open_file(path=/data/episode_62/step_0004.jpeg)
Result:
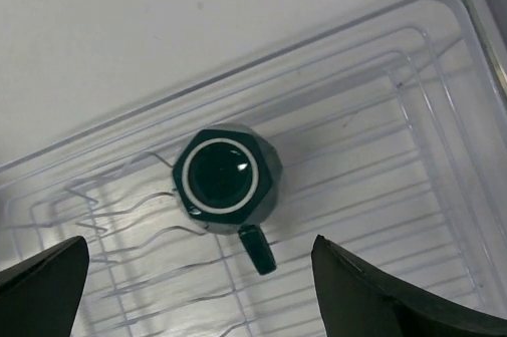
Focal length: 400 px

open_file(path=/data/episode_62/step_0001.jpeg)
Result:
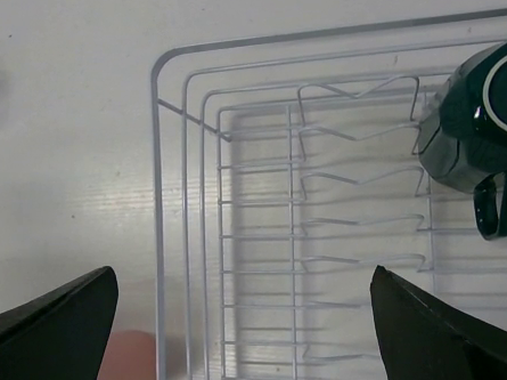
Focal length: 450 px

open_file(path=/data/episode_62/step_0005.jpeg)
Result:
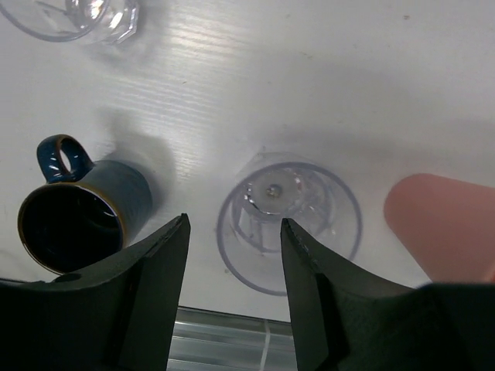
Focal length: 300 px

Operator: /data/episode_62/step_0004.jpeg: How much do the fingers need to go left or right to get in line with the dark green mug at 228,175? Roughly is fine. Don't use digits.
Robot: Right fifteen millimetres.
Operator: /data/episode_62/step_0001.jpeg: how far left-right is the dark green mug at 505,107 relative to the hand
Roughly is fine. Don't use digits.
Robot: Right one hundred thirty-six millimetres.
